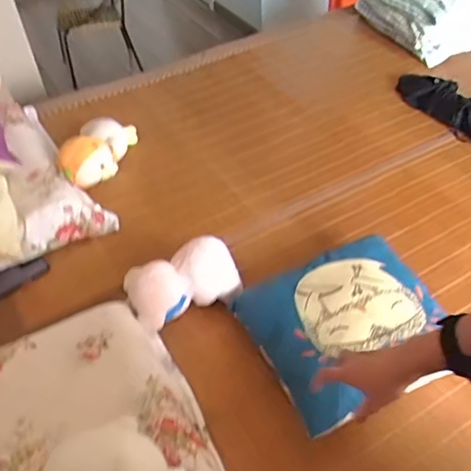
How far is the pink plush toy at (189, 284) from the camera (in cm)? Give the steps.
Edges: (130, 306), (232, 256)
Physical size ≈ 23.5 cm
Size in the image = √((232 - 130)² + (306 - 256)²) = 114 px
Focal length ≈ 530 px
Distance = focal length × physical size / size in the image = 530 × 23.5 / 114 = 109.3 cm
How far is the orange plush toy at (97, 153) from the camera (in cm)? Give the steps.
Edges: (116, 120), (73, 183)
Physical size ≈ 21.2 cm
Size in the image = √((116 - 73)² + (183 - 120)²) = 76 px
Distance = focal length × physical size / size in the image = 530 × 21.2 / 76 = 147.8 cm
